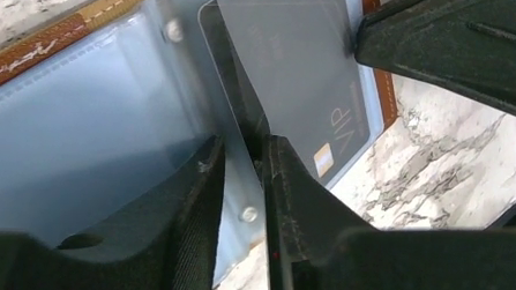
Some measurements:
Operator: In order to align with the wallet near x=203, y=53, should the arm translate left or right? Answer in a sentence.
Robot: Measured against the claw, the wallet near x=203, y=53 lies left.
